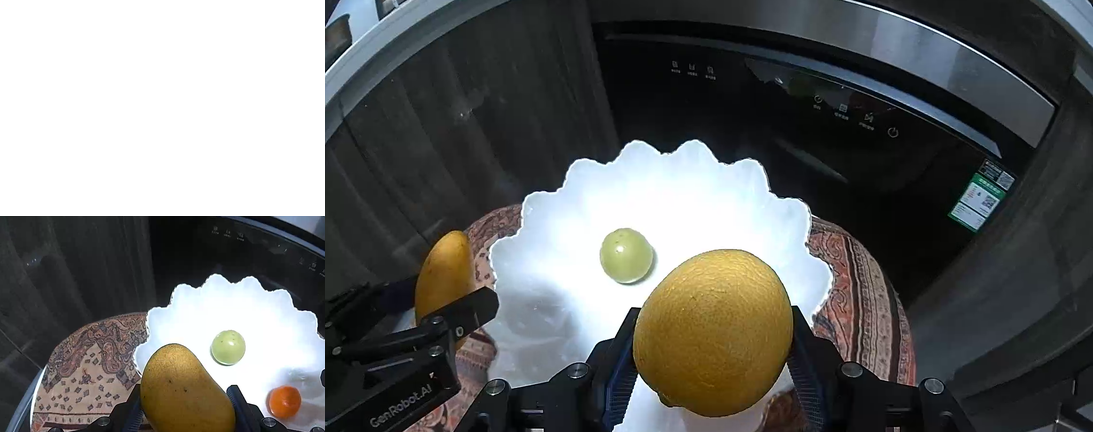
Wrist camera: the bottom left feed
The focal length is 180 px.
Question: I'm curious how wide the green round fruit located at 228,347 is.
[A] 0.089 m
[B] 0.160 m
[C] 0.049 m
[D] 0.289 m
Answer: C

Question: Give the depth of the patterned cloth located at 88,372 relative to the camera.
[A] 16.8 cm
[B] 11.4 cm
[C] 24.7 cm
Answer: C

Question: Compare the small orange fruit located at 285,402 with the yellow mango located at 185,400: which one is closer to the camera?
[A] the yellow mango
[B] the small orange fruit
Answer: A

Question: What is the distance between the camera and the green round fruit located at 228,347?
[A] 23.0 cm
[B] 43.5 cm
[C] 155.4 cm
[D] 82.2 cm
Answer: A

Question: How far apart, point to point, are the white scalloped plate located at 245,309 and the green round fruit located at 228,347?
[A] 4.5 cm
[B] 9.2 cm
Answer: B

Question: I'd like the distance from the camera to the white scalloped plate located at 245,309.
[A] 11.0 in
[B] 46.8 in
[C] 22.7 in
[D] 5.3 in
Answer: A

